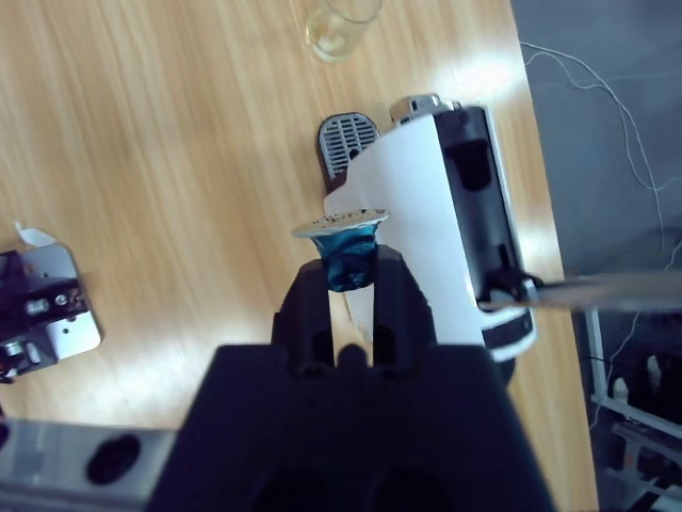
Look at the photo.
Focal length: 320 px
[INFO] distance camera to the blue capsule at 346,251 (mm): 112
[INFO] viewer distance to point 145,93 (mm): 339
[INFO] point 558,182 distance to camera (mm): 1643
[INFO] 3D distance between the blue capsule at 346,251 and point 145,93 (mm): 367
